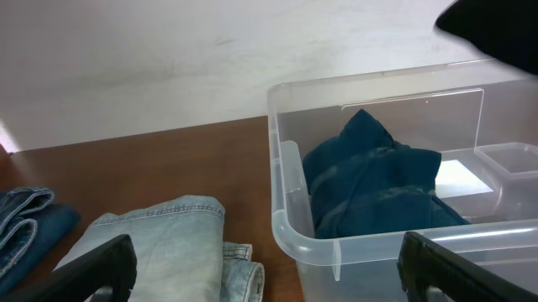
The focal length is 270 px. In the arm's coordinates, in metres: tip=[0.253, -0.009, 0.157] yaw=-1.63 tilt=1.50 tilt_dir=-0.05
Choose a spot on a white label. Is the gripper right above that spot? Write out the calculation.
White label: at (458, 175)
Going straight down, the gripper lands: below the picture
Offset right in the picture ~ 0.235 m
Offset up in the picture ~ 0.235 m
Picture right, in the arm's axes = (cos(yaw), sin(yaw)) = (cos(-1.63), sin(-1.63)) = (-0.059, -0.998)
Picture up, in the arm's axes = (-sin(yaw), cos(yaw)) = (0.998, -0.059)
Move = offset right * picture right + offset up * picture up = 0.235 * (-0.059, -0.998) + 0.235 * (0.998, -0.059) = (0.221, -0.248) m
Goal = tip + move = (0.253, -0.009) + (0.221, -0.248) = (0.474, -0.257) m
Distance to move = sqrt(0.221**2 + (-0.248)**2) = 0.332 m
Lined up (within 0.02 m)? 0.332 >= 0.02, so no
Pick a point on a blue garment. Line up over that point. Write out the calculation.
Blue garment: at (369, 181)
Going straight down, the gripper lands: below the picture
Offset right in the picture ~ 0.089 m
Offset up in the picture ~ 0.156 m
Picture right, in the arm's axes = (cos(yaw), sin(yaw)) = (cos(-1.63), sin(-1.63)) = (-0.059, -0.998)
Picture up, in the arm's axes = (-sin(yaw), cos(yaw)) = (0.998, -0.059)
Move = offset right * picture right + offset up * picture up = 0.089 * (-0.059, -0.998) + 0.156 * (0.998, -0.059) = (0.150, -0.098) m
Goal = tip + move = (0.253, -0.009) + (0.150, -0.098) = (0.403, -0.107) m
Distance to move = sqrt(0.150**2 + (-0.098)**2) = 0.179 m
Lined up before the move (within 0.02 m)? 0.179 >= 0.02, so no
